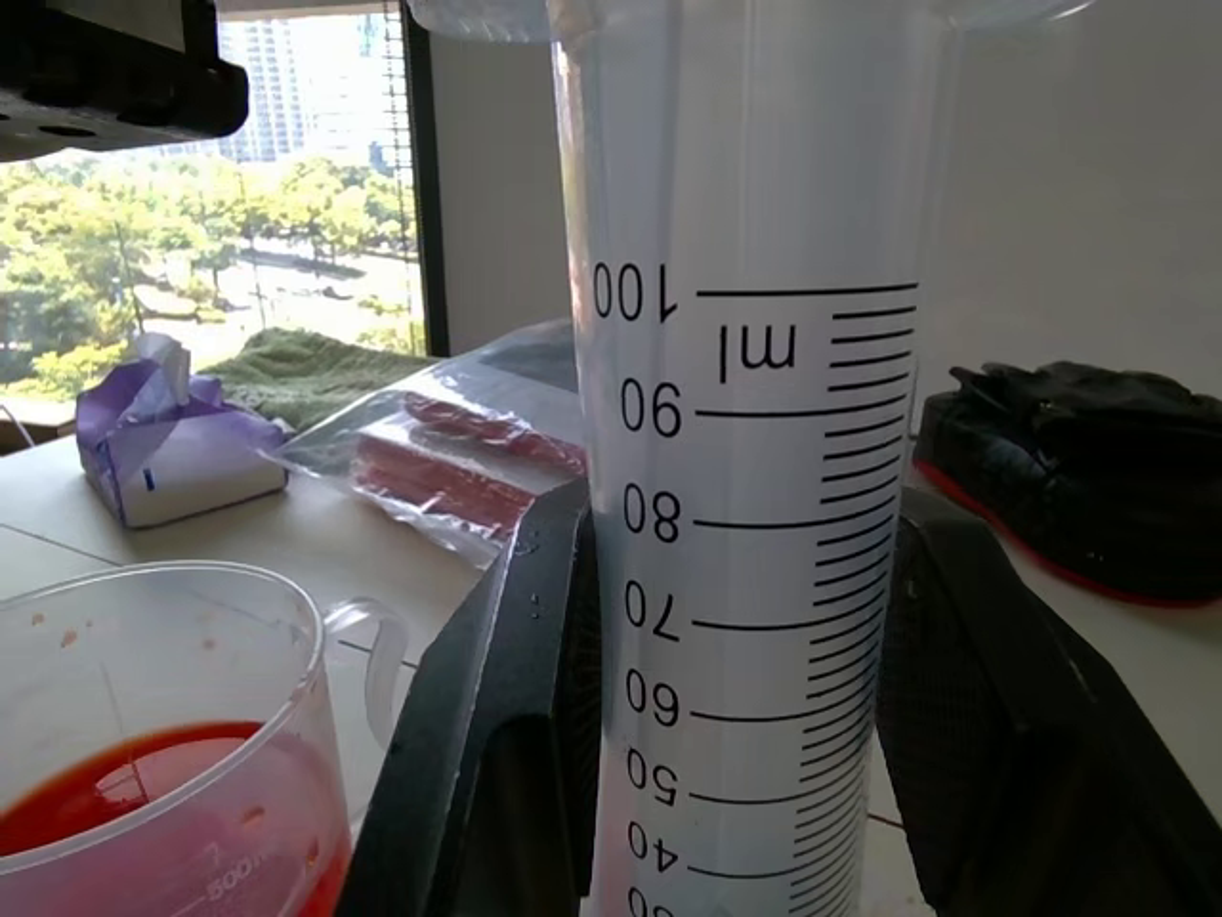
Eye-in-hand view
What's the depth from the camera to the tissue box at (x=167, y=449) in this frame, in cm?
45.3 centimeters from the camera.
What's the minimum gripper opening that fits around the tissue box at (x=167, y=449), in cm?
Just about 10.5 centimeters.
